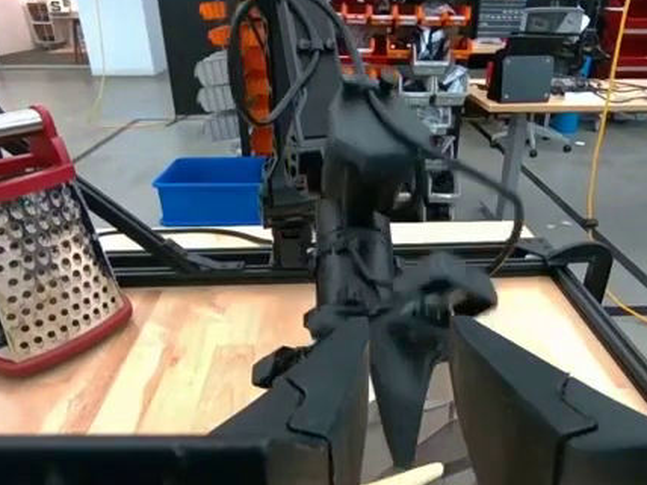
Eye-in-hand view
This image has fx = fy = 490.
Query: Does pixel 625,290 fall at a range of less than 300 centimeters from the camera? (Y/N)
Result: Y
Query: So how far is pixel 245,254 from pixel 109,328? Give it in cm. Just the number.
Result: 21.3
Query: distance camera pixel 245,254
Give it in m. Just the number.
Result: 0.717
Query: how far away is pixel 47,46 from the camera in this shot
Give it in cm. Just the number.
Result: 553.3
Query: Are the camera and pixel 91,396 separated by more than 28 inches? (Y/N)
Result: N
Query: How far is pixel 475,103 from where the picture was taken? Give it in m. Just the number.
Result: 2.185
